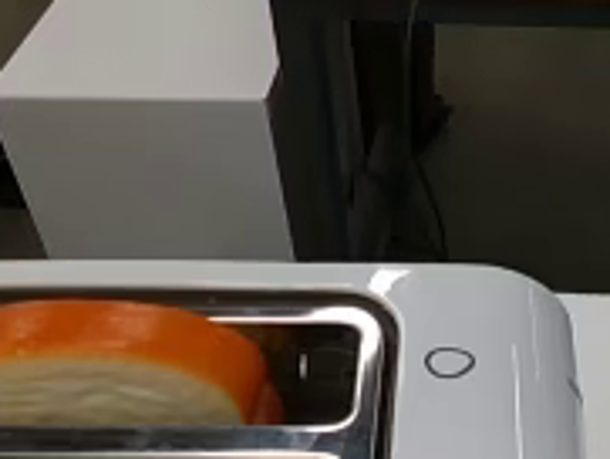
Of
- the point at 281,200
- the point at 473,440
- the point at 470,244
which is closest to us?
the point at 473,440

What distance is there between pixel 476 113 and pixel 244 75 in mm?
989

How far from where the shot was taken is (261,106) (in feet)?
4.09

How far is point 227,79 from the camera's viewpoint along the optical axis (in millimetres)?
1278

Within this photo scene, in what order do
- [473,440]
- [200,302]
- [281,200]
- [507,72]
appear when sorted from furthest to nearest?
[507,72], [281,200], [200,302], [473,440]

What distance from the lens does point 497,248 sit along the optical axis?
6.048 feet

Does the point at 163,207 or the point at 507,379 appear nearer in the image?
the point at 507,379

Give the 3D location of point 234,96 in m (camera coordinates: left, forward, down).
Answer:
(0.084, 1.251, -0.159)

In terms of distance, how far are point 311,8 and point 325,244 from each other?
13.82 inches

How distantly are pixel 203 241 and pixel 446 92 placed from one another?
0.99 metres

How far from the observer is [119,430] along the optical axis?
26.8 centimetres

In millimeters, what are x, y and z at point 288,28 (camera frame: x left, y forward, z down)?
(18, 1182, -227)

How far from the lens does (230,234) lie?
4.567 ft

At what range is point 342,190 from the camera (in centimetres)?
135.3

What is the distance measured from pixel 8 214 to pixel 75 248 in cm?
61.0

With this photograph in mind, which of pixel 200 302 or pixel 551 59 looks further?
pixel 551 59

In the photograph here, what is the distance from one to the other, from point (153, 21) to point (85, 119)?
7.23 inches

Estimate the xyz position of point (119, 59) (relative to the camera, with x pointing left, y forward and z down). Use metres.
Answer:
(0.231, 1.338, -0.214)

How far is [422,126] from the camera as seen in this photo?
2094 millimetres

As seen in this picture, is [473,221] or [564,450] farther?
[473,221]

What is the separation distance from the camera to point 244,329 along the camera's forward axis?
29.3cm

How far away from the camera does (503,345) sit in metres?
0.27

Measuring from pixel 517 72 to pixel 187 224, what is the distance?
112.5 cm
